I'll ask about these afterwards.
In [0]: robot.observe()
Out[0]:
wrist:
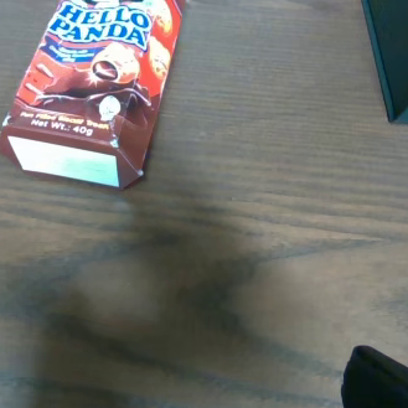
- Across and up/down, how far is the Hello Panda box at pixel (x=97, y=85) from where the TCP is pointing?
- Left: 2.8 cm / up: 4.6 cm
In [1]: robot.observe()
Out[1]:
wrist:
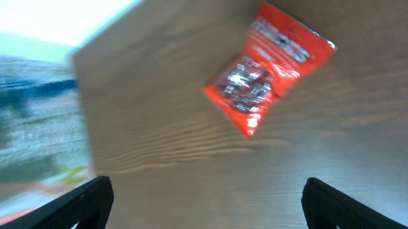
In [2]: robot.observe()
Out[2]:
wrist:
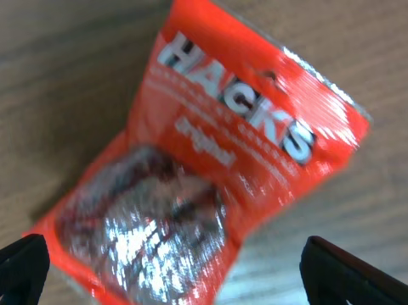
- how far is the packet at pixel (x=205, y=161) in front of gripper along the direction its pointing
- 4.3 cm
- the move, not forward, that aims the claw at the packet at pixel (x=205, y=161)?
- Right: 1.6 cm / up: 1.2 cm
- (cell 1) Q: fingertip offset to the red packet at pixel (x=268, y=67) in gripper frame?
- Right: 8.4 cm / up: 0.7 cm / forward: 20.7 cm
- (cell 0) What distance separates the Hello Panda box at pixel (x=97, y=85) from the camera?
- 19.8 cm
